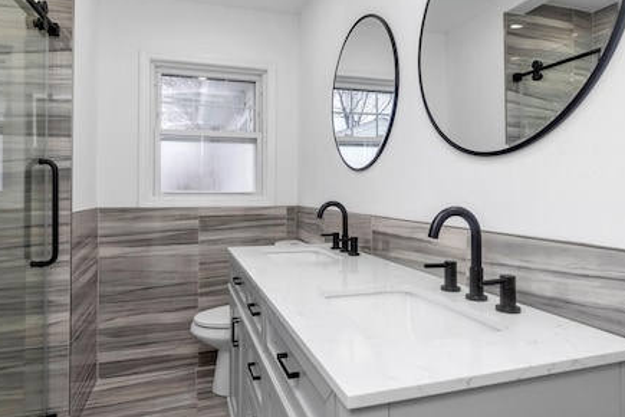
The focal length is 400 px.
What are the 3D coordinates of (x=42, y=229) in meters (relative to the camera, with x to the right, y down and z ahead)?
(-1.25, 0.09, 1.88)

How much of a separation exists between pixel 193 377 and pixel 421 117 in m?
2.15

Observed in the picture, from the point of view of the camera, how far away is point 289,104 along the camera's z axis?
9.80 ft

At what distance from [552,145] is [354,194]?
1.16m

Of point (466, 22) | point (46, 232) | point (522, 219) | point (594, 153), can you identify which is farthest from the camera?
point (46, 232)

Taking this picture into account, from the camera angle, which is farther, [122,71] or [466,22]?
[122,71]

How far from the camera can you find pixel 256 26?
9.46 feet

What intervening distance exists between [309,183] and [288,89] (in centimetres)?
77

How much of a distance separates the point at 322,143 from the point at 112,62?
1.47m

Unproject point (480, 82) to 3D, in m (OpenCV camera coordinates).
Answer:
(0.53, -0.39, 1.24)

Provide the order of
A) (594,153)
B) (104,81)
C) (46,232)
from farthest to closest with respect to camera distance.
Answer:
(104,81) → (46,232) → (594,153)

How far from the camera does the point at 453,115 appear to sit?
1.35 meters

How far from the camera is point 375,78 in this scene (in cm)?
184

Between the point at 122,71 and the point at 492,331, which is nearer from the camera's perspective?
the point at 492,331

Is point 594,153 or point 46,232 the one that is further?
point 46,232

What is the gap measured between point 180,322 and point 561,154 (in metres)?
2.50

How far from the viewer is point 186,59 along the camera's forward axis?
273 cm

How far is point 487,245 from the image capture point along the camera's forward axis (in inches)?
47.1

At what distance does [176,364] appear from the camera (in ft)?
9.05

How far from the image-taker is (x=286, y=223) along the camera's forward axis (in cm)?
299

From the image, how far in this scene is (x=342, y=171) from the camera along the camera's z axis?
2.22 m

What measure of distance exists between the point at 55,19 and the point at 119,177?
3.31 ft

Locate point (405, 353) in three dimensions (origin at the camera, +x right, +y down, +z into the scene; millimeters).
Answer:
(168, 258, 744)
